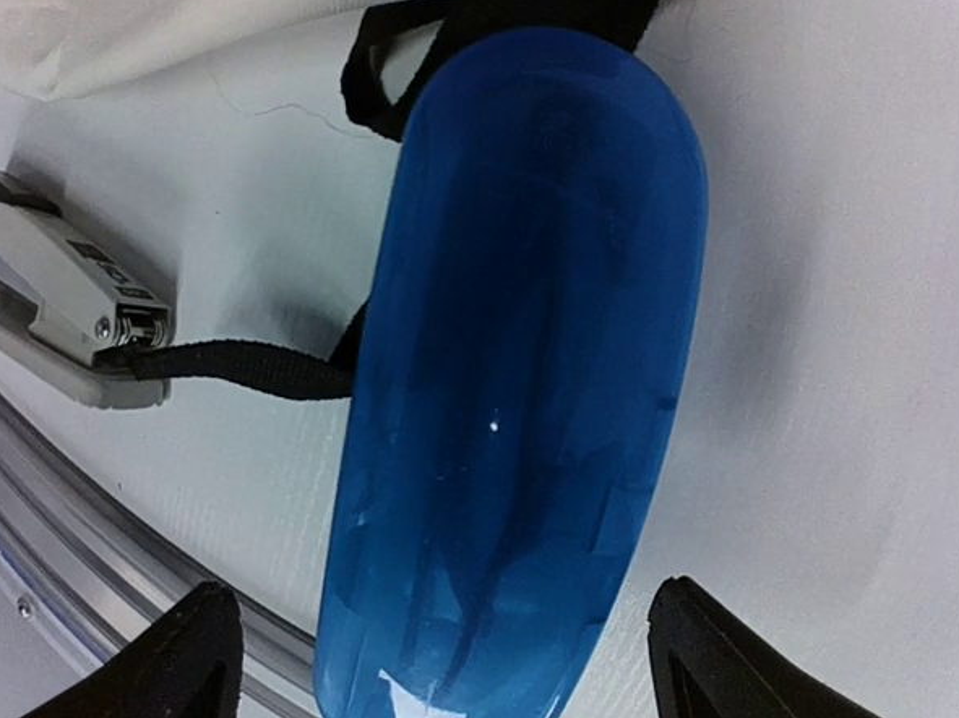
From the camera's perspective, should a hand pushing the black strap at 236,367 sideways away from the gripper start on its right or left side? right
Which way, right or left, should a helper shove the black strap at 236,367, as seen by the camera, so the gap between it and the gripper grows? left
